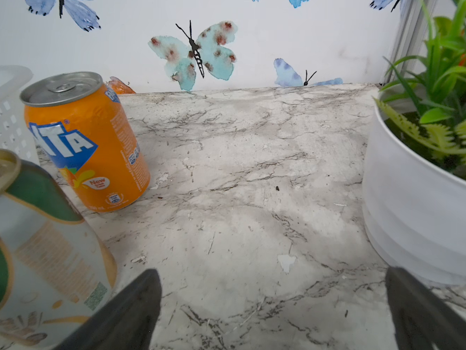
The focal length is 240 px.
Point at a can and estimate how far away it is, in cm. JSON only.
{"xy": [24, 266], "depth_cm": 11.8}
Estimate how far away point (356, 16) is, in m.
0.41
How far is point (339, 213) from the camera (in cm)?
23.7
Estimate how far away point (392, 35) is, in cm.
43.1
